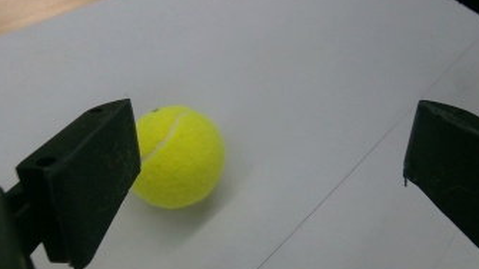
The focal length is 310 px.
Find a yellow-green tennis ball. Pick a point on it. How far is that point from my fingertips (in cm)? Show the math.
Where the fingertips would meet: pixel (266, 128), depth ~ 10.8 cm
Yellow-green tennis ball: pixel (182, 152), depth ~ 17.9 cm
Forward = object depth - fingertip depth = 17.9 - 10.8 = 7.1 cm
Right of the fingertips ~ -4.5 cm
Down from the fingertips ~ 1.1 cm
Straight-line distance = sqrt(forward**2 + right**2 + down**2) = sqrt(7.1**2 + (-4.5)**2 + 1.1**2) = 8.5 cm
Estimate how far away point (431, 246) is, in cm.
23.8
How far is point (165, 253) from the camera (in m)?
0.201
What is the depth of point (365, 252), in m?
0.227
